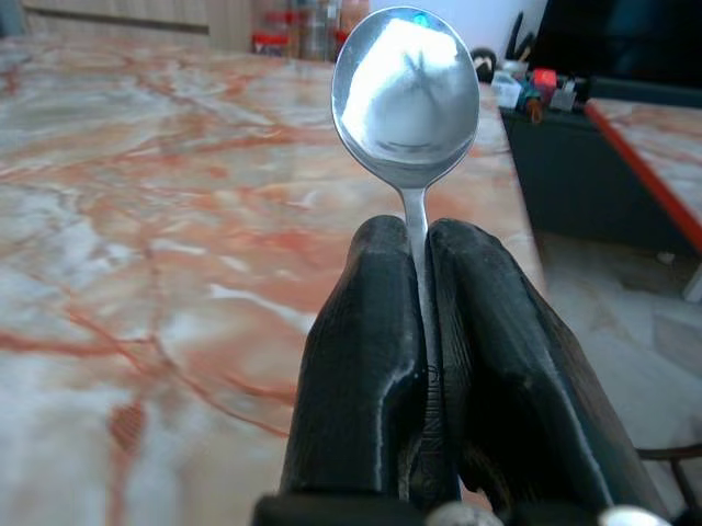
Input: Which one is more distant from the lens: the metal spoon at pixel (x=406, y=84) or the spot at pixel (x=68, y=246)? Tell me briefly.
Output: Looks like the spot at pixel (x=68, y=246).
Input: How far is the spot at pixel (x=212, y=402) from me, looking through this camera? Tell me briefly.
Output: Looks like 17.4 centimeters.
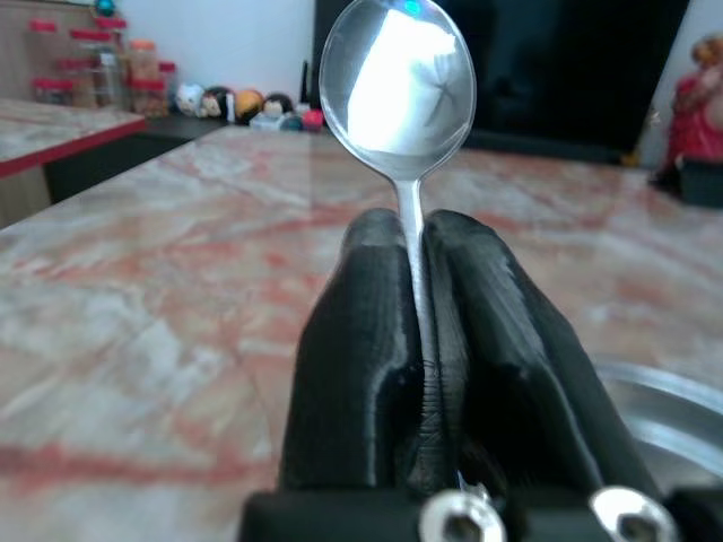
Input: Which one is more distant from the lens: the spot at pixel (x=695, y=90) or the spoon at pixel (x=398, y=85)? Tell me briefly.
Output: Looks like the spot at pixel (x=695, y=90).
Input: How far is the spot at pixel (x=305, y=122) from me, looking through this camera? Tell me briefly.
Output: Looks like 129.0 centimeters.
